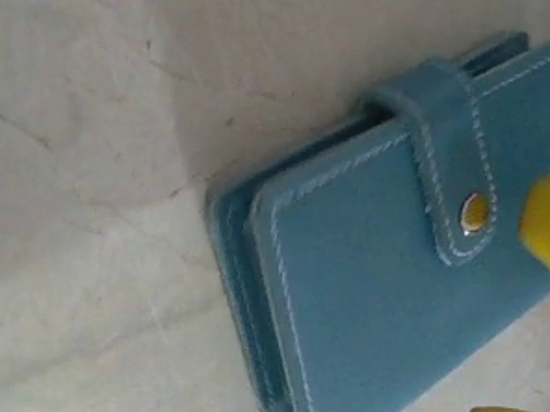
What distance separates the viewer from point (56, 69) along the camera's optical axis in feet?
0.40

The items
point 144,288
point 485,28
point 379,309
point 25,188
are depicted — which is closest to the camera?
point 25,188

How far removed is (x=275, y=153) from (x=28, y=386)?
68 millimetres

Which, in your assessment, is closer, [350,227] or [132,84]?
[132,84]

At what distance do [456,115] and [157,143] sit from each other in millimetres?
65

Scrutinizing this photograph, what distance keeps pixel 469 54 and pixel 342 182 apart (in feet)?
0.20

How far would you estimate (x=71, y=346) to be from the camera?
138 millimetres

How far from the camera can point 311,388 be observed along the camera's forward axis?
15.9 centimetres

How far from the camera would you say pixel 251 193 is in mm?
148

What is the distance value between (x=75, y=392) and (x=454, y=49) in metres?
0.12

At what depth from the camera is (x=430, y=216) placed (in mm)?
165

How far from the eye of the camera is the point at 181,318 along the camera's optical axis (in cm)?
15.3

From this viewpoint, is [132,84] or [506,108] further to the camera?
[506,108]

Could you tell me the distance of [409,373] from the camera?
7.10 inches

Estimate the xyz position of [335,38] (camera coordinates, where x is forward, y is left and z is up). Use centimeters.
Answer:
(15.9, -1.3, 3.7)

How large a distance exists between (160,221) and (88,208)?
1.6 cm

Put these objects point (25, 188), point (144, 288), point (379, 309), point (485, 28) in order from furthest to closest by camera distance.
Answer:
point (485, 28) → point (379, 309) → point (144, 288) → point (25, 188)

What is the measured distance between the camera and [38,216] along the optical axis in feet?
0.42

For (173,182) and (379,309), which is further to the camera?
(379,309)

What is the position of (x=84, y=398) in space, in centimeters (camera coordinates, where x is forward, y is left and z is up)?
(14.3, 3.8, -3.8)

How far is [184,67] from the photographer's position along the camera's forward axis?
13.8 centimetres

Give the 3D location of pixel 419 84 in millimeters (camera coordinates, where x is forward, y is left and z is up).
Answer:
(160, -31, 27)
